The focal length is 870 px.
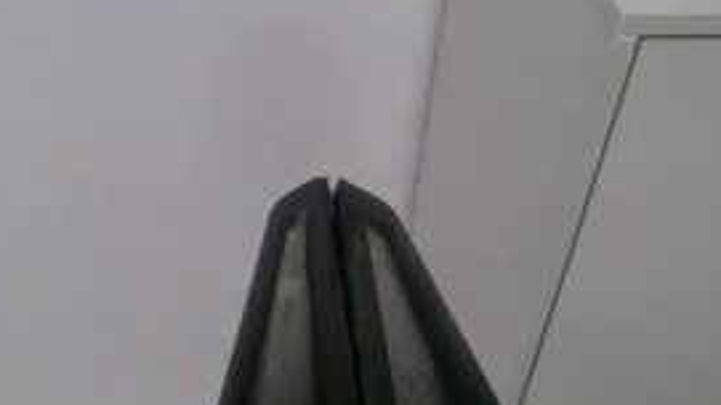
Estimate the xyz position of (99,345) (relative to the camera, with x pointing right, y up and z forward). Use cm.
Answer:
(-26.7, -14.5, 86.4)

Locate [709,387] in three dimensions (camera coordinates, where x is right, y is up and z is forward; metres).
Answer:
(0.198, -0.107, 0.520)

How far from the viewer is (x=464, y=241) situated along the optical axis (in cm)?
62.3

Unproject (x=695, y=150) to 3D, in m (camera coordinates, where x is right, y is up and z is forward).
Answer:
(0.143, 0.022, 0.397)

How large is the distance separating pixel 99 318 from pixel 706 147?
61.4 cm

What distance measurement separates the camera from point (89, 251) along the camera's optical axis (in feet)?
2.557

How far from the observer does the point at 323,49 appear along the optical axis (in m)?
0.676

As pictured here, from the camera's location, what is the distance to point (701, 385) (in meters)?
0.516

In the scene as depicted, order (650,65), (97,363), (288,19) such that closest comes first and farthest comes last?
(650,65), (288,19), (97,363)

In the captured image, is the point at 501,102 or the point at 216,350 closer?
the point at 501,102

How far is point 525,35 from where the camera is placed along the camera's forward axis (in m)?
0.487

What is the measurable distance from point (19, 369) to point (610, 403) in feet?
2.029

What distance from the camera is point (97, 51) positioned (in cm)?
65.3

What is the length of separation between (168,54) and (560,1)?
33.4 centimetres

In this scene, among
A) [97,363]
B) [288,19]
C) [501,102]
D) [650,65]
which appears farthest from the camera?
[97,363]

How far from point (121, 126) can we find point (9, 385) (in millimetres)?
366

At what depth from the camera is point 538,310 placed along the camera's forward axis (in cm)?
47.4

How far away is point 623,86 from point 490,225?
195 millimetres

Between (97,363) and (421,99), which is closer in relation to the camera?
(421,99)

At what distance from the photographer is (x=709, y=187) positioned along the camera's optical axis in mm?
412

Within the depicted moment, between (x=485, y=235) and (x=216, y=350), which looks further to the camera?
(x=216, y=350)

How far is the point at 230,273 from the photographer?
0.813 m

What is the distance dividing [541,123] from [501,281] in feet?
0.380
